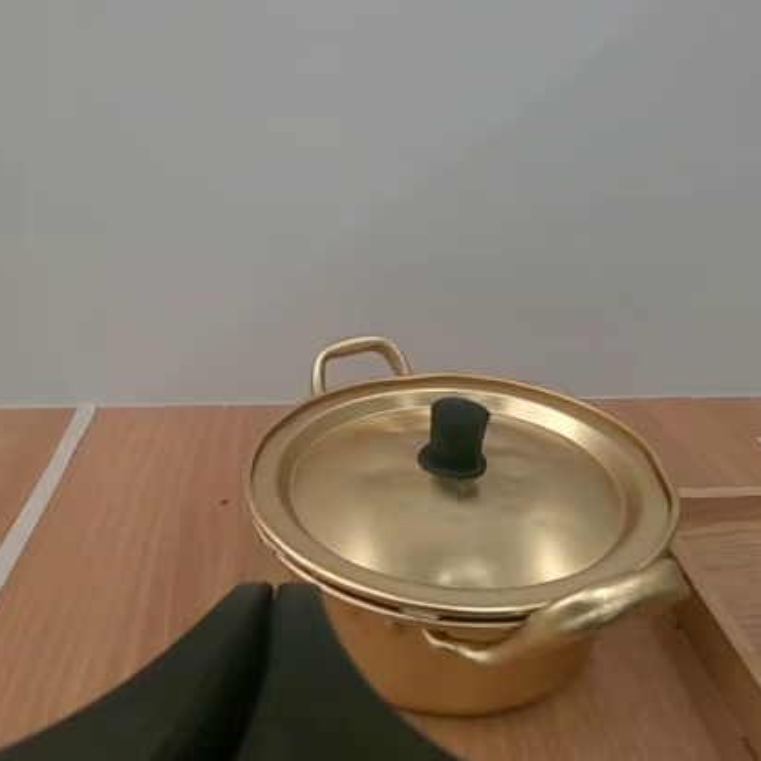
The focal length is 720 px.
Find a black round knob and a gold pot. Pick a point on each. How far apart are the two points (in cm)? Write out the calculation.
Black round knob: pixel (452, 456), depth ≈ 27.6 cm
Gold pot: pixel (476, 520), depth ≈ 25.9 cm
Difference in the image plane ≈ 2.3 cm
Depth difference = 27.6 - 25.9 = 1.7 cm
Distance = √(difference in the image plane² + depth difference²) = √(2.3² + 1.7²) = 2.9 cm
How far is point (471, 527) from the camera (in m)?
0.255
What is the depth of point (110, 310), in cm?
45.7
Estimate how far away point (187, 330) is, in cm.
46.5
